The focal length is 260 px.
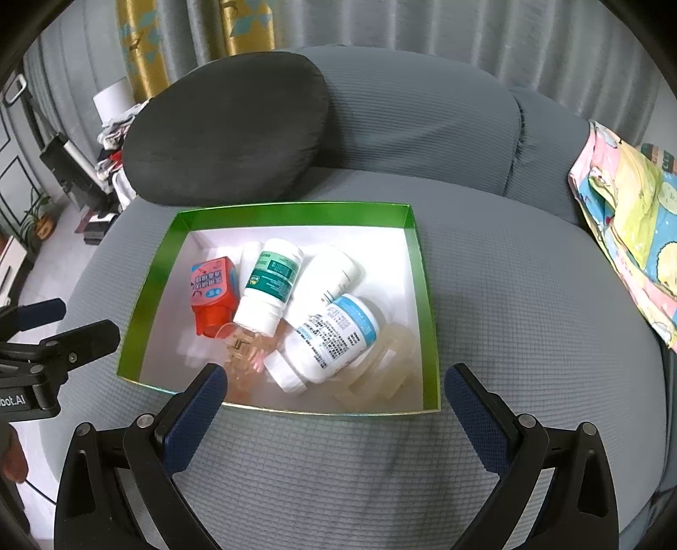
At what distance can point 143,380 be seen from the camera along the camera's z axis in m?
0.19

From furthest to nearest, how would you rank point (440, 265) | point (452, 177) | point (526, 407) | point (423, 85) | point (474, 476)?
point (452, 177), point (423, 85), point (440, 265), point (526, 407), point (474, 476)

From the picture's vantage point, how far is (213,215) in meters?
0.24

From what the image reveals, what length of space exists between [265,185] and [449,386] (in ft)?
0.88

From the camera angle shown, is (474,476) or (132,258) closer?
(474,476)

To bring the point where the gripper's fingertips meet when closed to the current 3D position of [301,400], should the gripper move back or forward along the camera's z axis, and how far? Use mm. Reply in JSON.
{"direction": "forward", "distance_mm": 65}

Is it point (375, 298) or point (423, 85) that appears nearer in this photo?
point (375, 298)

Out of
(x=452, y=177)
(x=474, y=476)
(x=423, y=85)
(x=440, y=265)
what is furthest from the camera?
(x=452, y=177)

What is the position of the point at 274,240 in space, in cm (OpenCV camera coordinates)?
(-5.5, -4.4, 22.6)

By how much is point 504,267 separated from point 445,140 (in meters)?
0.24

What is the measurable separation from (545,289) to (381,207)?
22.5cm

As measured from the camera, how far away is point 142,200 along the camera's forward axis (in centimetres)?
35.2

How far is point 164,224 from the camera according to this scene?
1.027 feet

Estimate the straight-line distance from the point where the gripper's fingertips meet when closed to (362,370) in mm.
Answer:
78

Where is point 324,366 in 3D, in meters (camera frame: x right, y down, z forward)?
(-0.009, 0.055, 0.181)

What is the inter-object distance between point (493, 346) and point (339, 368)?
15.1 cm

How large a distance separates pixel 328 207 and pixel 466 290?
16.4 centimetres

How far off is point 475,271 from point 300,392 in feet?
0.72

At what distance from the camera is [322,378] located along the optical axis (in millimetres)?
182

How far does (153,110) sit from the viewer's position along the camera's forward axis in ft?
0.89

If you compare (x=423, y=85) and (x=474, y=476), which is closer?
(x=474, y=476)

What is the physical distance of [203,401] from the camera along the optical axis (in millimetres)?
80

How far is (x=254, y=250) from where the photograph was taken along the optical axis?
0.26m

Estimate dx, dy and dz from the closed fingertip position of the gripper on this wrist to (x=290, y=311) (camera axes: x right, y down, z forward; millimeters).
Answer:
(-39, -18, 83)

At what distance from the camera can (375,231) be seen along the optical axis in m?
0.26

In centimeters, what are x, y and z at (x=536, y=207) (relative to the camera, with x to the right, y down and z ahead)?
(32.9, -13.4, 32.3)

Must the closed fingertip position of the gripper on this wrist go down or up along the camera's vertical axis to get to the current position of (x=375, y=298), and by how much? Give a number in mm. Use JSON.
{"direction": "up", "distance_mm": 27}
